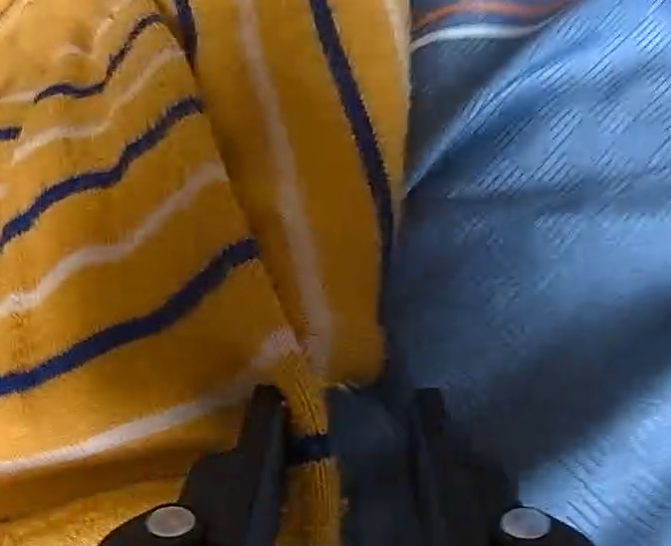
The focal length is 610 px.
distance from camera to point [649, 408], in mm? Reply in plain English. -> 107 mm.
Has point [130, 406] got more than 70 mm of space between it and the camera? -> yes
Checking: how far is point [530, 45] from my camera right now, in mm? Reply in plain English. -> It's roughly 147 mm from the lens.
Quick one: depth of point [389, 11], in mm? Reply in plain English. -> It's about 154 mm away.
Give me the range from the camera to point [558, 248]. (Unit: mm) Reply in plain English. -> Looks like 128 mm.
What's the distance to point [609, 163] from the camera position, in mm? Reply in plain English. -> The camera is 131 mm from point [609, 163].
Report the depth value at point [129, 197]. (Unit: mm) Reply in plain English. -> 143 mm from the camera.
